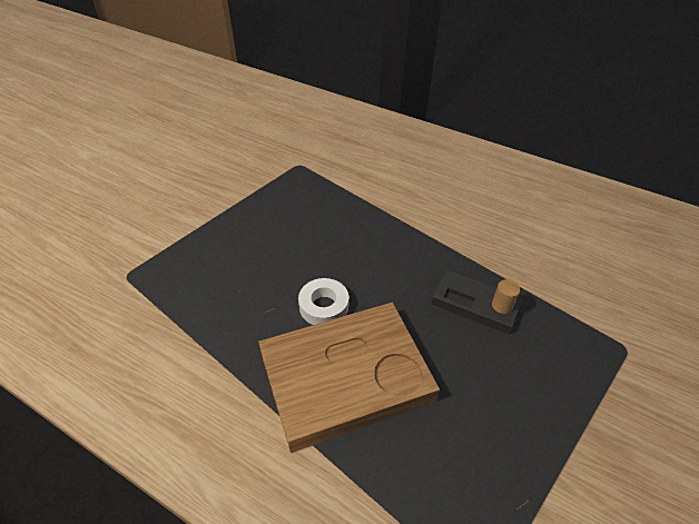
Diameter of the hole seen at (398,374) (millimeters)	52
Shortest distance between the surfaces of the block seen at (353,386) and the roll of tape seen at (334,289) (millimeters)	11
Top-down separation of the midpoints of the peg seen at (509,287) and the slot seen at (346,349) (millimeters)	208
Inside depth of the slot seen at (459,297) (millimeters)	7
